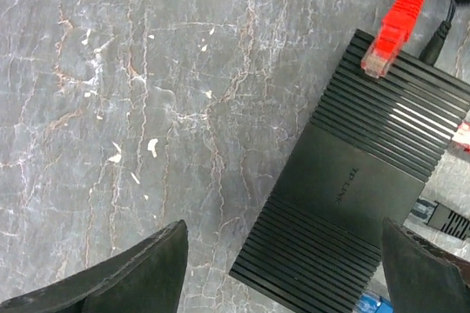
To grasp the black switch seen at (359, 191), the gripper must open about 0.064 metres.
The real-world length of the black switch seen at (359, 191) comes to approximately 0.136 metres.
Seen from the camera, the black switch seen at (359, 191) lies at a depth of 0.185 metres.
